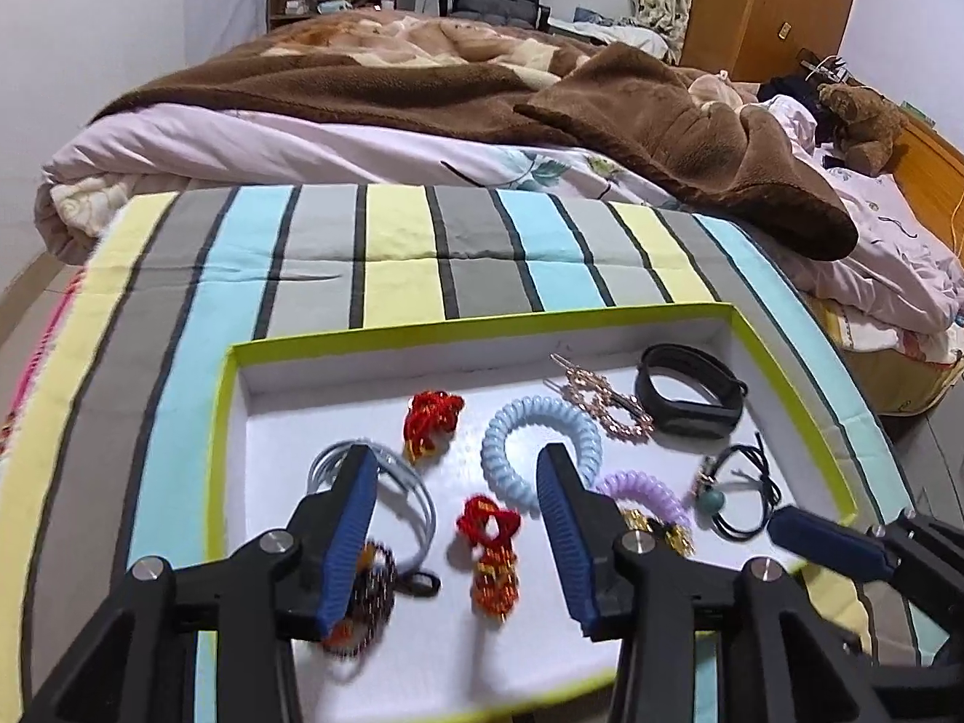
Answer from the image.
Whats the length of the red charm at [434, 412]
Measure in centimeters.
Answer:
2.9 centimetres.
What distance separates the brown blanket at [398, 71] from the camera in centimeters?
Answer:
58.6 centimetres.
